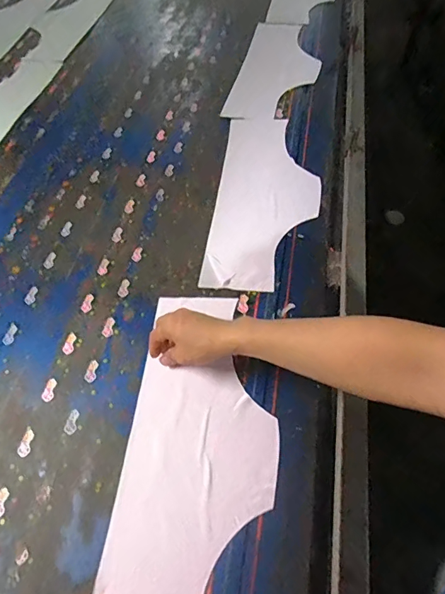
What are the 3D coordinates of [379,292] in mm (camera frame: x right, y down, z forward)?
(718, -22, 1914)

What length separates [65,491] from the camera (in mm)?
519

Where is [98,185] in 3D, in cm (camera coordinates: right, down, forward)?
(-24.9, -22.4, 84.4)

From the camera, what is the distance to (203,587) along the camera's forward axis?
458mm

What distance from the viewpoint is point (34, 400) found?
0.588 meters

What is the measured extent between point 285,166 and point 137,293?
1.315 feet

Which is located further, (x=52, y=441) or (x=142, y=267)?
(x=142, y=267)

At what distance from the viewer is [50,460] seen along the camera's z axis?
54.2 cm

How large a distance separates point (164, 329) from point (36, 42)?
1.123m

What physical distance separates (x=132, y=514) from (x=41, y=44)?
1.295 m

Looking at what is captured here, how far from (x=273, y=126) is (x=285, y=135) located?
42 millimetres

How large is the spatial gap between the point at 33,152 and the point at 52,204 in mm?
186

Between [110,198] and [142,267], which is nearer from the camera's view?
[142,267]

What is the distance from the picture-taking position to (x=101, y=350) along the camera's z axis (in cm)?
63.1

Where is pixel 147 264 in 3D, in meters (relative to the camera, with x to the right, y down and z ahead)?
(-0.129, -0.056, 0.724)

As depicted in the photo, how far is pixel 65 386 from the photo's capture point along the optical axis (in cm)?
59.7

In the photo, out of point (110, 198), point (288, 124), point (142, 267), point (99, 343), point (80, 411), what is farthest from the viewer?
point (288, 124)

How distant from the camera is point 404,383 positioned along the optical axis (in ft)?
1.289

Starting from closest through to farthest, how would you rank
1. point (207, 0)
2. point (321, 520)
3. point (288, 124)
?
point (321, 520), point (288, 124), point (207, 0)

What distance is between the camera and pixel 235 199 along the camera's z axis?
80.1 centimetres

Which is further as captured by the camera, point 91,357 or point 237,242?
point 237,242

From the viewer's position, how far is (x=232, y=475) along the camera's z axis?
523 mm

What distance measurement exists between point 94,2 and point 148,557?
158.9 cm
